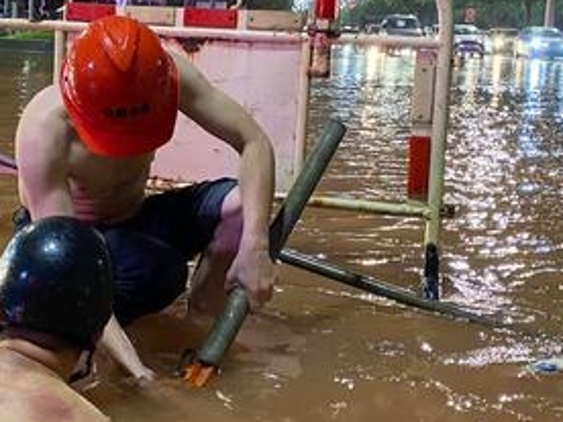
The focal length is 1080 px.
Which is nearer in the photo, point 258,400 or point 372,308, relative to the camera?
point 258,400

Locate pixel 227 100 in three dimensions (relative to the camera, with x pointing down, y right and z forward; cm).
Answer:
(-36, -18, 350)

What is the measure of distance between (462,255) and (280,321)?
156 centimetres

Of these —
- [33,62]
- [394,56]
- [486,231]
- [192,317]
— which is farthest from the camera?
[394,56]

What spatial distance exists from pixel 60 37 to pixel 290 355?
220 centimetres

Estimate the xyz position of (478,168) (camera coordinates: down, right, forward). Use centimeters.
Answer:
(-33, 148, 837)

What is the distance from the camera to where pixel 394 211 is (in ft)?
15.0

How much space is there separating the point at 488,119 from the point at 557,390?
9.20 metres

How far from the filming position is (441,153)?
180 inches

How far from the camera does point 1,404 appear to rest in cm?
247

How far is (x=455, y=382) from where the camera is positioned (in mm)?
3593

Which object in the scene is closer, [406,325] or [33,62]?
[406,325]

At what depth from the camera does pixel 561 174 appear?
8.26 m

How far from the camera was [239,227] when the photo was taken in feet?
12.1

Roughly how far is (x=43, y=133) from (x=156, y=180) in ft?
6.57

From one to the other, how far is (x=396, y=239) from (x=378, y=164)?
2.57 metres

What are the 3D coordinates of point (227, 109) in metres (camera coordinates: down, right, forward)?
(-0.33, -0.17, 3.46)

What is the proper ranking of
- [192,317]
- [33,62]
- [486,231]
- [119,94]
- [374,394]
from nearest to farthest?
[119,94] → [374,394] → [192,317] → [486,231] → [33,62]

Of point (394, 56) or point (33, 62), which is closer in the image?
point (33, 62)

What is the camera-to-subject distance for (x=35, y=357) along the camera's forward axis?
2584mm

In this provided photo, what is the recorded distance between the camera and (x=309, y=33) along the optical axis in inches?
180

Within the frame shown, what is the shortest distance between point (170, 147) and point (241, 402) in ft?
6.37

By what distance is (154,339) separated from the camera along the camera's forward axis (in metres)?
3.84
